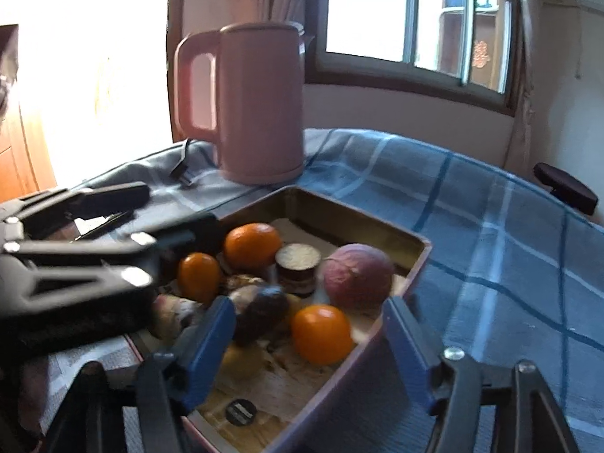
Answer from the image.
[request] To bring the dark brown fruit at (262, 313) toward the purple round fruit at (357, 278), should the gripper drag it leftward in the image?
[reply] no
[request] With only rightward moves allowed in the camera's view, which of the dark brown fruit at (262, 313) or the purple round fruit at (357, 278) should be moved to close the gap between them?
[reply] the dark brown fruit
